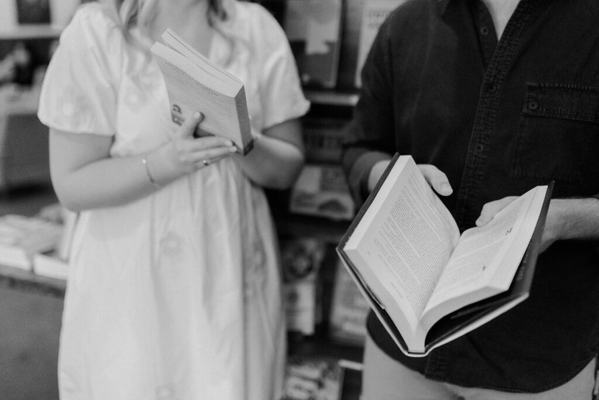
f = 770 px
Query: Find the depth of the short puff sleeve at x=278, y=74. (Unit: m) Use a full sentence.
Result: The estimated depth of the short puff sleeve at x=278, y=74 from the camera is 1.314 metres.
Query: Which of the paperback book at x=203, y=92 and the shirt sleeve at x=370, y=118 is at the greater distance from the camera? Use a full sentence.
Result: Depth comparison of the paperback book at x=203, y=92 and the shirt sleeve at x=370, y=118: the farther is the shirt sleeve.
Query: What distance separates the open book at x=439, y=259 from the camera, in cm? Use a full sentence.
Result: The camera is separated from the open book at x=439, y=259 by 101.8 centimetres.
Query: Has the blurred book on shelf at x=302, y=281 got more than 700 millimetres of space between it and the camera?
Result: Yes.
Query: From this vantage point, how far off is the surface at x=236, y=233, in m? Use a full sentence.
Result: In camera coordinates, the surface at x=236, y=233 has a depth of 1.300 metres.
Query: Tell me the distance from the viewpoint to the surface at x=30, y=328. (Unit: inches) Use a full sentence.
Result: The camera sees the surface at x=30, y=328 at a depth of 63.5 inches.
